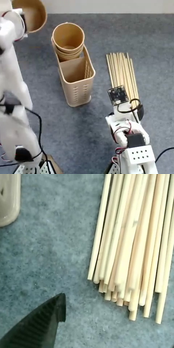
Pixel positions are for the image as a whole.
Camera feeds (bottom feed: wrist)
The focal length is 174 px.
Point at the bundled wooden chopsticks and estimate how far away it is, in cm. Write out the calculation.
Pixel: (133, 232)
Edge pixels: (94, 237), (173, 249)
Size in pixels = sqrt((173 - 94)**2 + (249 - 237)**2) = 80 px
Physical size ~ 7.3 cm
Depth = focal length * physical size / size in pixels = 174 * 7.3 / 80 = 15.9 cm
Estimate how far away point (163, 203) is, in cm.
16.1
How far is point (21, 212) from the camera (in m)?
0.15
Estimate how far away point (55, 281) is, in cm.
14.8
